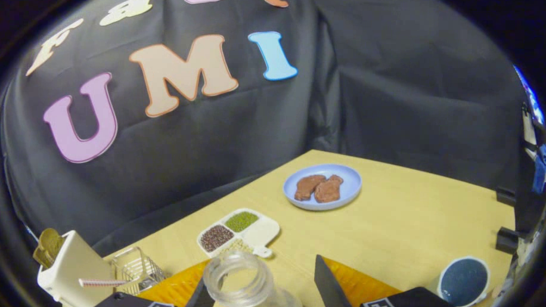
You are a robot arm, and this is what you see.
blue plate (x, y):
(323, 186)
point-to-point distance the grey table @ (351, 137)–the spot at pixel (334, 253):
Not found
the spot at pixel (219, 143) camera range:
65.6 centimeters
